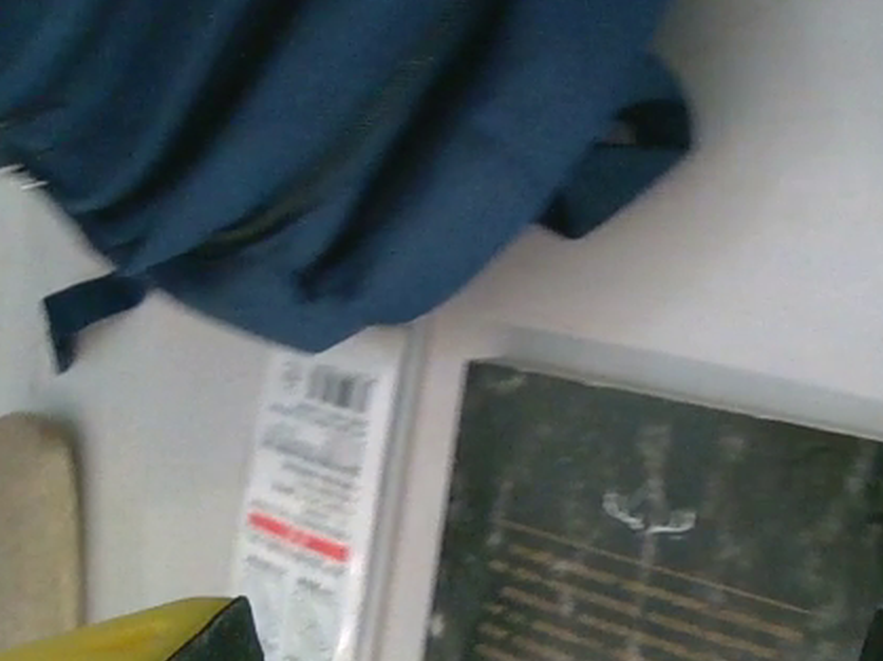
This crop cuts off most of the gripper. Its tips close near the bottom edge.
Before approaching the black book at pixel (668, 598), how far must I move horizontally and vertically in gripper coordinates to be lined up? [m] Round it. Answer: Right 0.03 m, down 0.11 m.
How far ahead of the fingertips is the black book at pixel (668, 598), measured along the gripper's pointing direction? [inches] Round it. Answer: About 5 in.
